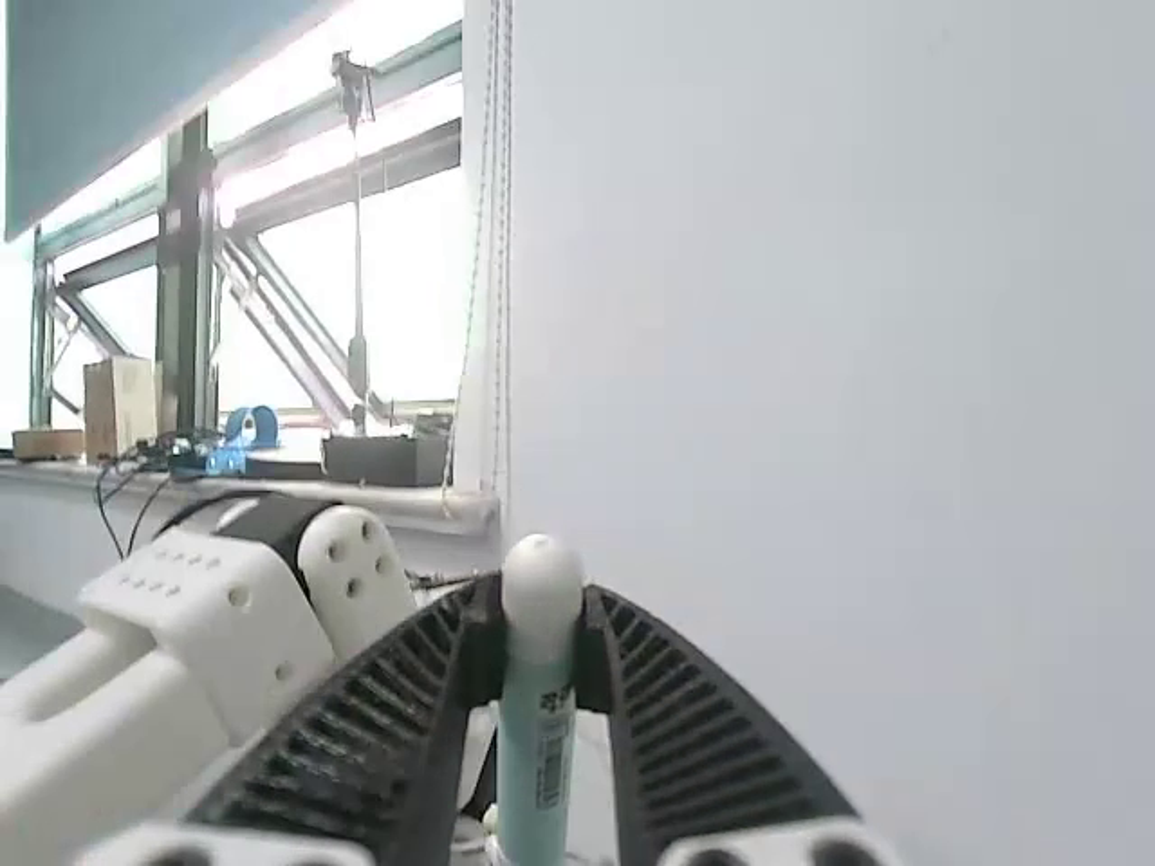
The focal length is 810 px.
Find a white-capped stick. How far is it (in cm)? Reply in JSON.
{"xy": [540, 738], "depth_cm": 12.9}
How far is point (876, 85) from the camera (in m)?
0.490
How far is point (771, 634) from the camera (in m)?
0.534
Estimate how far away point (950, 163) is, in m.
0.463
